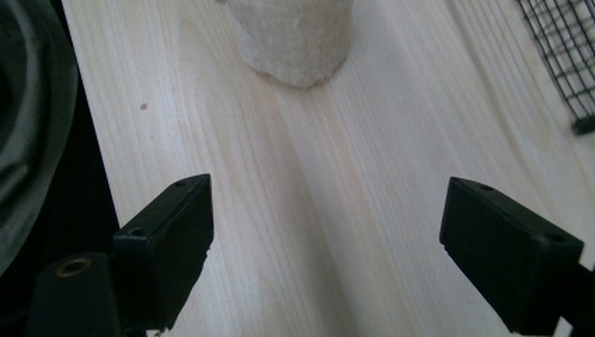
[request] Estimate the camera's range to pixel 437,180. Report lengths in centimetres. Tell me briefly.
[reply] Looks like 16.9 cm.
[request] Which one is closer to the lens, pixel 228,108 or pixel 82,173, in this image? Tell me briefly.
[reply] It looks like pixel 228,108 is nearer.
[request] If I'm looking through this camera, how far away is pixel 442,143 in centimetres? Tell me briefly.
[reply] 17.1 cm.
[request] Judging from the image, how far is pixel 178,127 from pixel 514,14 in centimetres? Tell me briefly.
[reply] It comes to 20.8 cm.
